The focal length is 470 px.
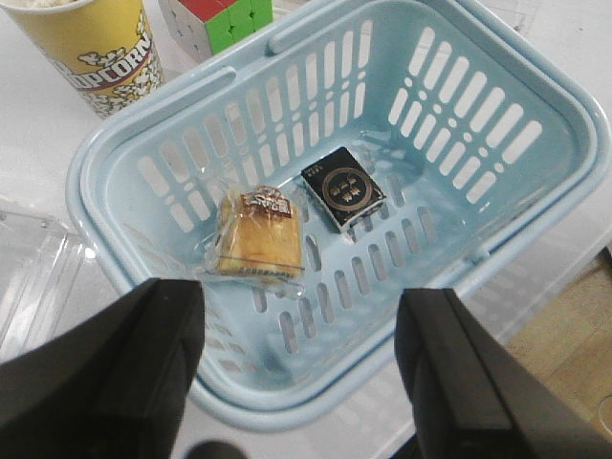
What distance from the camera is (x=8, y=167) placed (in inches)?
19.72

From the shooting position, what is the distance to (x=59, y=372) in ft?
0.244

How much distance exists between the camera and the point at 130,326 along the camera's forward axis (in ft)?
0.302

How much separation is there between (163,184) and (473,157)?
0.276 m

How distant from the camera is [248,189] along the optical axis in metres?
0.472

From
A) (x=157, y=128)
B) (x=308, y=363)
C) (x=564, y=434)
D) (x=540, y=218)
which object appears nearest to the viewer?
(x=564, y=434)

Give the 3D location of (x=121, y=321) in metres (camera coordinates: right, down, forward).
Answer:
(-0.036, 0.022, 0.091)

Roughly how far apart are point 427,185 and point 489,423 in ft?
1.400

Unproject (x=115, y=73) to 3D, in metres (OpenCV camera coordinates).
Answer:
(-0.181, -0.128, 0.446)

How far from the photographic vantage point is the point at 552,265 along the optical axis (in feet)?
1.515

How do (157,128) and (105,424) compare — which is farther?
(157,128)

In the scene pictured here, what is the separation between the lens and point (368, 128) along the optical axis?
512 mm

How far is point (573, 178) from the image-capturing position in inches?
11.24

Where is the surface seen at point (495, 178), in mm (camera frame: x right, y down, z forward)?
(162, -26, 404)

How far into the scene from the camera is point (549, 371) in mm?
1182

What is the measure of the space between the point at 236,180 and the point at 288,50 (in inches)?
5.60

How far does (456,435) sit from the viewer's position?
0.073 m

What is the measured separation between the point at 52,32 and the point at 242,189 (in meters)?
0.206

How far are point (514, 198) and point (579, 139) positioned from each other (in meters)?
0.080

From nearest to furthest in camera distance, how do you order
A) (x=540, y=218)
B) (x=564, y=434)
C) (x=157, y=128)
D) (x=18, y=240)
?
(x=564, y=434), (x=540, y=218), (x=157, y=128), (x=18, y=240)

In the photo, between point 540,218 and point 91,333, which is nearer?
point 91,333

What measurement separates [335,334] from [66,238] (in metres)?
0.281
